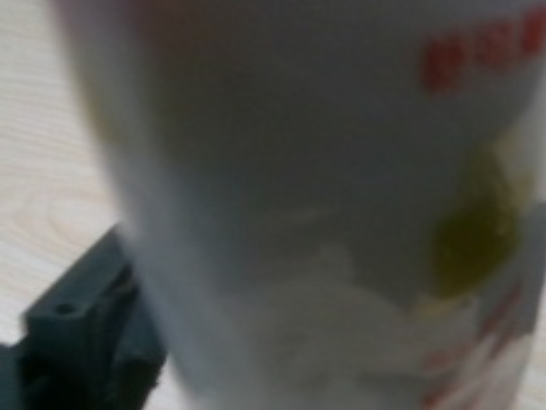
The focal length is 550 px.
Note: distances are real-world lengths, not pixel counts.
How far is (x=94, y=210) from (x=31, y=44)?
0.234m

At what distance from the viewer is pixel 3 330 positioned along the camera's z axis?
0.660ft

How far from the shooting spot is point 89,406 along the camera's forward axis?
68 mm

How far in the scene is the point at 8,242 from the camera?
0.241 m

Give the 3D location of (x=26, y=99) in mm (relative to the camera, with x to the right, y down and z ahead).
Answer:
(-151, -66, 352)

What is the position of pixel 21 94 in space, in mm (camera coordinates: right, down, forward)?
(-158, -70, 359)

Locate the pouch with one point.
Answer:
(343, 192)

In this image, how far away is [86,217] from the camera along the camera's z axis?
9.88 inches

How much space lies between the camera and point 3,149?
1.000ft

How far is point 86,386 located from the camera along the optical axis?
68mm

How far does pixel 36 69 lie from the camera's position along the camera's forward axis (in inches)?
15.32

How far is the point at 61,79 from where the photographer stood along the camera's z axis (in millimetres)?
374
